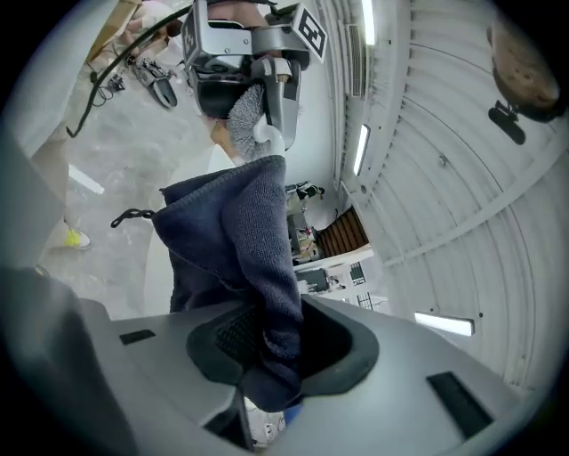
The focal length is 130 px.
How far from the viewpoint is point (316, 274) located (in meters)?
3.192

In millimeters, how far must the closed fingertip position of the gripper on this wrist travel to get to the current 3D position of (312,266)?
3477

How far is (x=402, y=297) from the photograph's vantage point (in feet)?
7.210

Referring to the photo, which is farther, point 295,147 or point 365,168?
point 295,147

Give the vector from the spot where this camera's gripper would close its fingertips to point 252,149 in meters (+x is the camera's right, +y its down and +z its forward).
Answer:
(-0.032, -0.149, 0.038)

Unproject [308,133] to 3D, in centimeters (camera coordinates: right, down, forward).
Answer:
(60.4, -245.1, 298.7)

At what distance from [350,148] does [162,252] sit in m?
3.995

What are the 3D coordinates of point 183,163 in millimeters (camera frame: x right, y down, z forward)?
(-1021, -659, 1082)

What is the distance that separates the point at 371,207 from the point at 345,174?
130.0 cm

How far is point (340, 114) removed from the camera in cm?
231.1

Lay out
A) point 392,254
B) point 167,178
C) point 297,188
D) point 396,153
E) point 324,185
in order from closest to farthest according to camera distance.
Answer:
point 167,178 → point 396,153 → point 392,254 → point 297,188 → point 324,185

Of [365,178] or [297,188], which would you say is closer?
[365,178]

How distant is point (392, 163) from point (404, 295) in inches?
103.65

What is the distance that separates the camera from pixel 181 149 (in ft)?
3.950

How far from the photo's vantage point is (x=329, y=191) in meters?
4.799

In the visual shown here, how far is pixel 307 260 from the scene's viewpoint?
3799mm

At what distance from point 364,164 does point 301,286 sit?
9.914 feet

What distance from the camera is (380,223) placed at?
2.854 m

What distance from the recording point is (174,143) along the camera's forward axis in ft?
3.592

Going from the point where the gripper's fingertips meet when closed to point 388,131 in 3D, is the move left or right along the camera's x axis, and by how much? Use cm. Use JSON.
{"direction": "right", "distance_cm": 157.9}

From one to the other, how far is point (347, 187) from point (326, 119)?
1979mm

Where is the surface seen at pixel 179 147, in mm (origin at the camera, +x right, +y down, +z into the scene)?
(-1218, -937, 1163)

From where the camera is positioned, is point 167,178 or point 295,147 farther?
point 295,147

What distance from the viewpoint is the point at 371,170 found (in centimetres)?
233.7

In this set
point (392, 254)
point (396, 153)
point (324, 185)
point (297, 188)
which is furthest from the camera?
point (324, 185)

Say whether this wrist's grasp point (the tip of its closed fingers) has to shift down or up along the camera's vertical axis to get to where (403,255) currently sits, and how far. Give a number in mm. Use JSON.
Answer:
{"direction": "down", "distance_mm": 404}

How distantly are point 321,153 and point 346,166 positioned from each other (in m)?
0.821
